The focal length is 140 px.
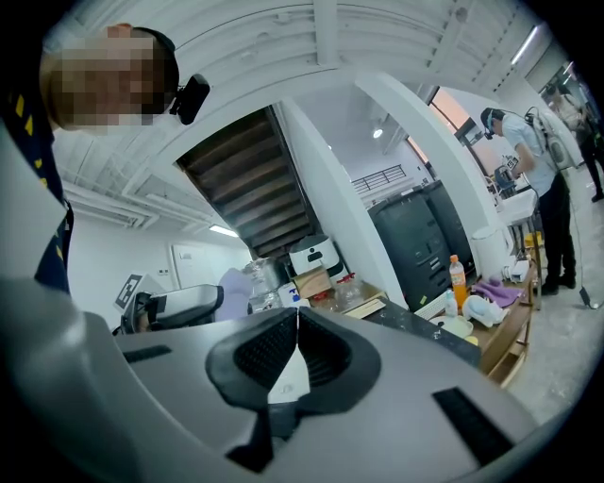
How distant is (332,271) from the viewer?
4.724ft

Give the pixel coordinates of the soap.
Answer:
(291,296)

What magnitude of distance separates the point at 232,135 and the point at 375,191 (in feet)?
21.325

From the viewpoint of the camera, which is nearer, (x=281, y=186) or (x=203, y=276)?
(x=281, y=186)

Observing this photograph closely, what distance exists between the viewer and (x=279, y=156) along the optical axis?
1734 millimetres

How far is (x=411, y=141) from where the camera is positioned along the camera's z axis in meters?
4.982

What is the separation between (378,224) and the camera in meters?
1.022

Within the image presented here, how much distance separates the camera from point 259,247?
275.7 centimetres

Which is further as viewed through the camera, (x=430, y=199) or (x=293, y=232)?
(x=293, y=232)

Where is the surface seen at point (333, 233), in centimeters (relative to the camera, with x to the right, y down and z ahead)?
(40.5, -6.5, 172.5)

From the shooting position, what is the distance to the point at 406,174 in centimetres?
577.6

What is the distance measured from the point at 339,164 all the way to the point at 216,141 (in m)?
1.459

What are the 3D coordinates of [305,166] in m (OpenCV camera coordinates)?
(0.055, -0.865, 1.595)

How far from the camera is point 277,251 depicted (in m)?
2.767

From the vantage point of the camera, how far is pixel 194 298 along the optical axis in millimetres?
111

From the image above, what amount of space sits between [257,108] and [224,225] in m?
2.611

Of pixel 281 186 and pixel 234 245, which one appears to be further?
pixel 234 245

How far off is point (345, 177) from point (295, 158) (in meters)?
1.414
